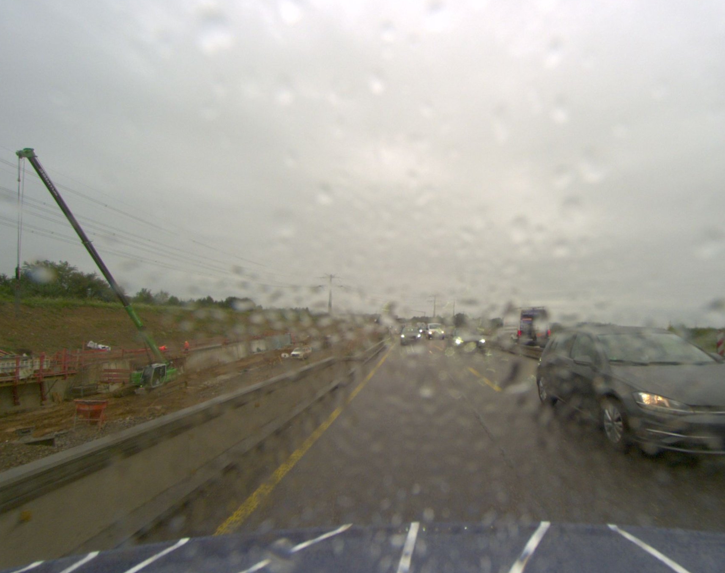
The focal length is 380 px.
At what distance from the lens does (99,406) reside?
23363mm

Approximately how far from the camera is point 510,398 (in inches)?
312

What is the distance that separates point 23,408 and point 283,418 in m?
38.2

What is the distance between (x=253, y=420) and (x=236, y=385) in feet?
116

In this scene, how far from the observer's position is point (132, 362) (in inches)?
1819

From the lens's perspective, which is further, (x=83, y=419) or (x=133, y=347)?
(x=133, y=347)

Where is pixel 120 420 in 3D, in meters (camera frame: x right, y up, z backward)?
(-14.87, -8.59, -25.95)

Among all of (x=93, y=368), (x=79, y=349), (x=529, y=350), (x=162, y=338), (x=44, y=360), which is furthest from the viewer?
(x=162, y=338)

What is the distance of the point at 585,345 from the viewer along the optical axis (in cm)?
573

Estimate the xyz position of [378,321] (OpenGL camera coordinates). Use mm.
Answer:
(2310, -4140, -44976)

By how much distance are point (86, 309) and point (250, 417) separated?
57.7 m

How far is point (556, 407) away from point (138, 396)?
3746 cm

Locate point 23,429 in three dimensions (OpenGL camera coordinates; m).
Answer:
(-19.47, -8.54, -24.92)

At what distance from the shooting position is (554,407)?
578 cm

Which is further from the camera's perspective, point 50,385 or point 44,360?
point 50,385

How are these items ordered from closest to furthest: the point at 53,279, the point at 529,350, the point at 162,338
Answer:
the point at 529,350, the point at 162,338, the point at 53,279

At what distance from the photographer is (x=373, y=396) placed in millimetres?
9223

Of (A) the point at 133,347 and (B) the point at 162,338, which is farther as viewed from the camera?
(B) the point at 162,338

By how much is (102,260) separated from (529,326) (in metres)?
30.4

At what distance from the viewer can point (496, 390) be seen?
9009mm

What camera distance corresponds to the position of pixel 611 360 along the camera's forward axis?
5999 millimetres

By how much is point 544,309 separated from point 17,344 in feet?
147

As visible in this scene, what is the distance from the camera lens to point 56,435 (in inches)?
826
